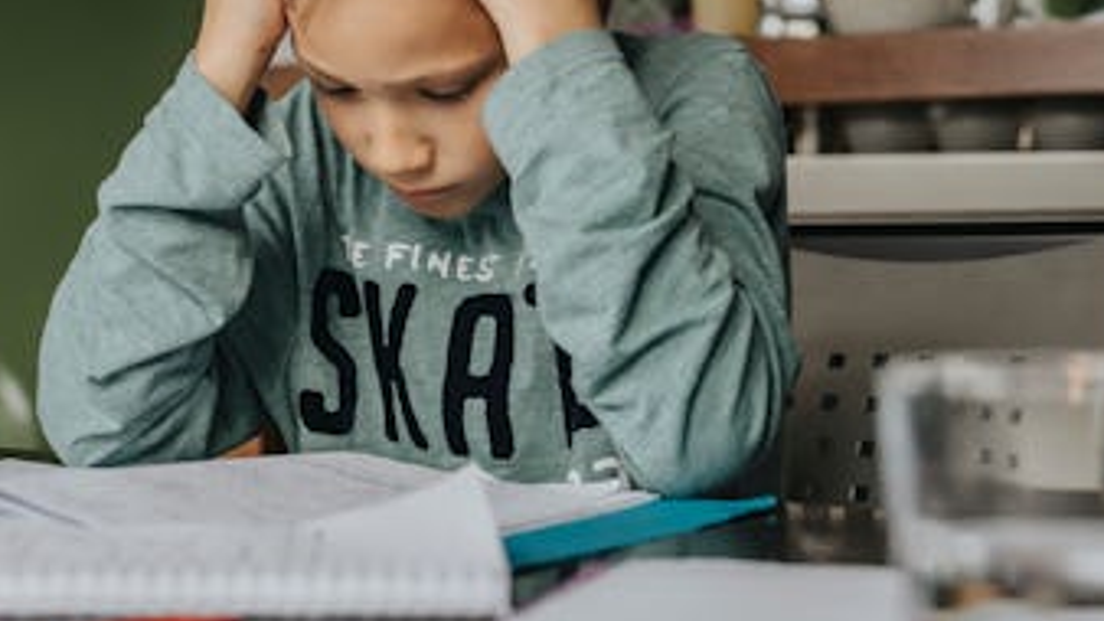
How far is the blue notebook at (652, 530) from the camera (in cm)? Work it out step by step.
Edge pixels: (509, 559), (773, 497)
Actual size ≈ 11.1 cm
Size in the image = √((773 − 509)² + (559 − 497)²) = 271 px
Focal length ≈ 2160 px
Depth = focal length × actual size / size in the image = 2160 × 11.1 / 271 = 88.5 cm
